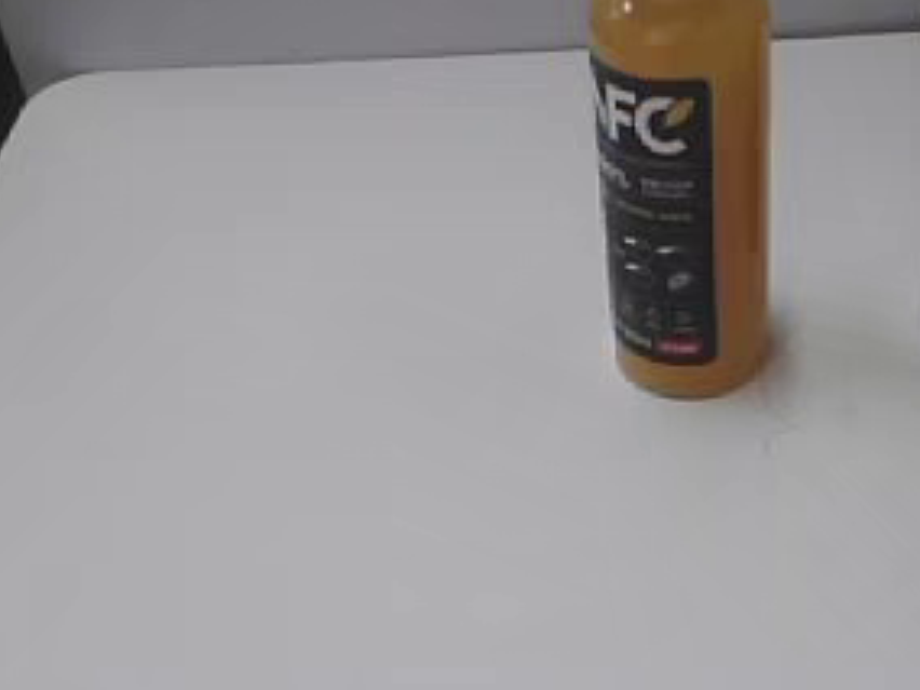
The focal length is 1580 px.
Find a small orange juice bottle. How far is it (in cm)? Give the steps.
Position in the image: (681, 17)
Edge pixels: (597, 118), (766, 118)
Size in the image = 766 - 597 = 169 px
Real size ≈ 4.9 cm
Depth = focal length · real size / size in the image = 1580 · 4.9 / 169 = 45.8 cm
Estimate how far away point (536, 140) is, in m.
0.647
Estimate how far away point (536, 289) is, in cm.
57.9
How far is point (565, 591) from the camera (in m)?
0.474
